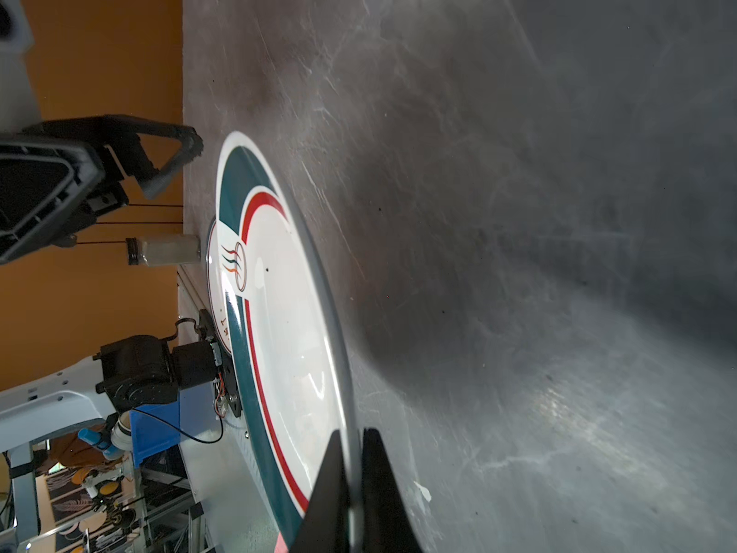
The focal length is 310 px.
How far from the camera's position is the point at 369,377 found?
0.234 metres

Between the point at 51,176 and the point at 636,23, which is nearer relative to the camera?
the point at 636,23

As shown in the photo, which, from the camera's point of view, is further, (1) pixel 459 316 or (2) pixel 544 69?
(1) pixel 459 316

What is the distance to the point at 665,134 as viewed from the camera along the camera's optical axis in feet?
0.354

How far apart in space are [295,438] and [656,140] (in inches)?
7.32

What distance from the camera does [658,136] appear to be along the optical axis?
10.9 centimetres

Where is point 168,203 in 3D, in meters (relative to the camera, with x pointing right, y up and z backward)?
(-0.427, 0.145, -0.638)

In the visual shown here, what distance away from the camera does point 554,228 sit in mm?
135

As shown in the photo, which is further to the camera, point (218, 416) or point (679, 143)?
point (218, 416)

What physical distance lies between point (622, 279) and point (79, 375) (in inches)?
20.91

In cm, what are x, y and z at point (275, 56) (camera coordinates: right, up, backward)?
(-8.9, 19.7, -28.7)

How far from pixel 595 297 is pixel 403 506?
109 millimetres

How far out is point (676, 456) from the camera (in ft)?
0.379

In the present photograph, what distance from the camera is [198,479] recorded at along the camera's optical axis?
727 mm

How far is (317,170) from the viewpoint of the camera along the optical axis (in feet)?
0.841

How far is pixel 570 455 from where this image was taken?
0.460 feet

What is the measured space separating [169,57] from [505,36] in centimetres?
62.3
